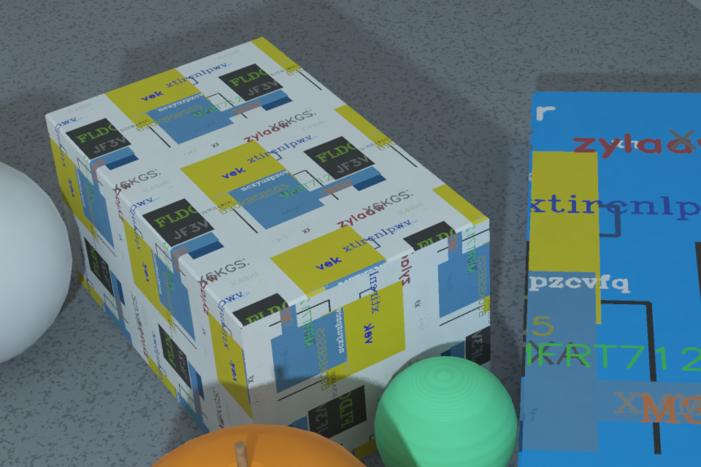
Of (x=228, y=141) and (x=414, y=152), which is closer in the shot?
(x=228, y=141)

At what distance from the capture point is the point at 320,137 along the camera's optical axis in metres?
0.48

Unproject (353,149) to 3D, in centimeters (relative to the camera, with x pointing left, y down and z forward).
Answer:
(-0.1, -2.5, 47.1)

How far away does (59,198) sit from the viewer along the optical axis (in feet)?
1.90

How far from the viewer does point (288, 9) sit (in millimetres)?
683

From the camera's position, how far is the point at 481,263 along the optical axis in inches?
17.67

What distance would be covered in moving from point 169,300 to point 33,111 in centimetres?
19.9

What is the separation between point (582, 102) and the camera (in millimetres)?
568

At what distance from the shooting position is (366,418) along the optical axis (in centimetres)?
45.5

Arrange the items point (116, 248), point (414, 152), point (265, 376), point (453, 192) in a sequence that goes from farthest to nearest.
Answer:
point (414, 152) → point (116, 248) → point (453, 192) → point (265, 376)

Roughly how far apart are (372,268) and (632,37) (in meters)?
0.26

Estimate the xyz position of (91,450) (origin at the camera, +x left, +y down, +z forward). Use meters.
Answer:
(0.077, 0.065, 0.473)

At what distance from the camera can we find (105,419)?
0.48 metres

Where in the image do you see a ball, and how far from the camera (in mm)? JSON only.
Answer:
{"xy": [445, 417], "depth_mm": 424}

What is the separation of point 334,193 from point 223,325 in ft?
0.18

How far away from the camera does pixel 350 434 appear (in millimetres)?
455

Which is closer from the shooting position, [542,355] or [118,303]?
[542,355]

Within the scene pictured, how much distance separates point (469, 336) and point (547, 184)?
0.09m
